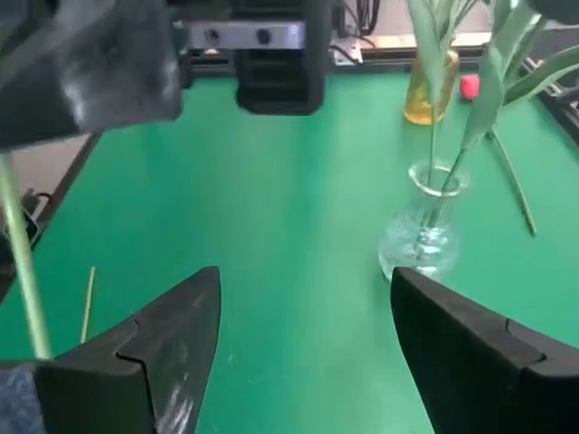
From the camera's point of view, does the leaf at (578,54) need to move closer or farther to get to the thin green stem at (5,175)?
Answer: closer
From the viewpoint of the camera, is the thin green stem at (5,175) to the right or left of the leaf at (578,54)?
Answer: left
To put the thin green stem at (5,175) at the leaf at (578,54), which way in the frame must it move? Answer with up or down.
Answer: up
